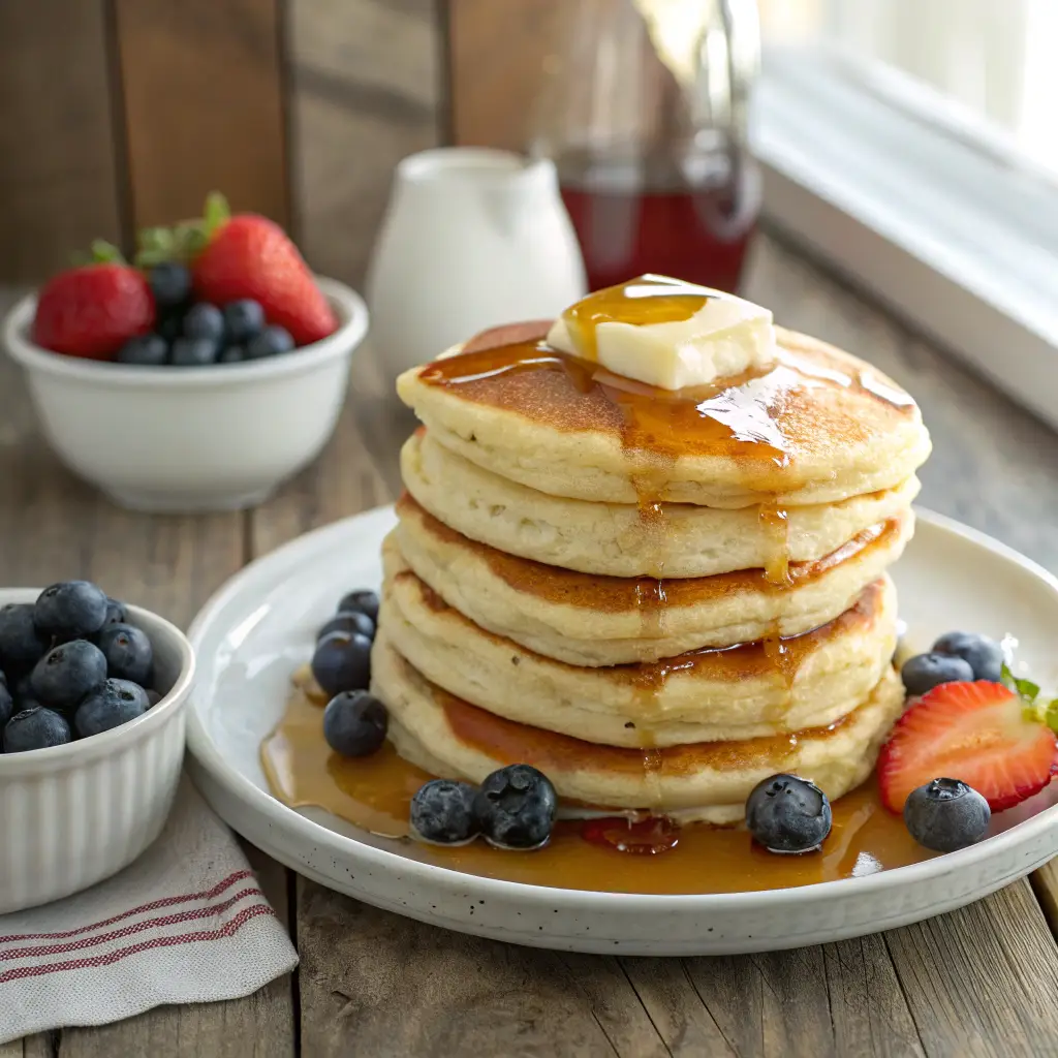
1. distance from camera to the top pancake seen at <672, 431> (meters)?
0.465 m
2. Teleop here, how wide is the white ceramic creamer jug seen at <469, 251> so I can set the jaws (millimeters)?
77 mm
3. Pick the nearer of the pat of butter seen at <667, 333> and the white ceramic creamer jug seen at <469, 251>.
the pat of butter
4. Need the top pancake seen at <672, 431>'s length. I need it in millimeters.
112 mm
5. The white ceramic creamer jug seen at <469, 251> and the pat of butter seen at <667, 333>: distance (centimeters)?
23.1 cm
